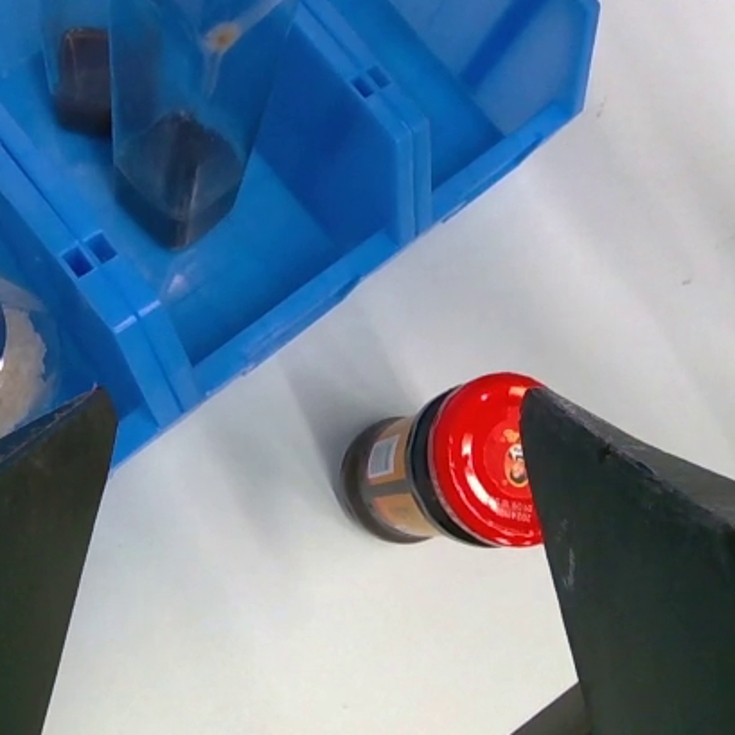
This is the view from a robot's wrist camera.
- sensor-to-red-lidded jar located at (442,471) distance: 10.1 inches
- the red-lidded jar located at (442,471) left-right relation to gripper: Right
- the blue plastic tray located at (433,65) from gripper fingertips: 15.3 inches
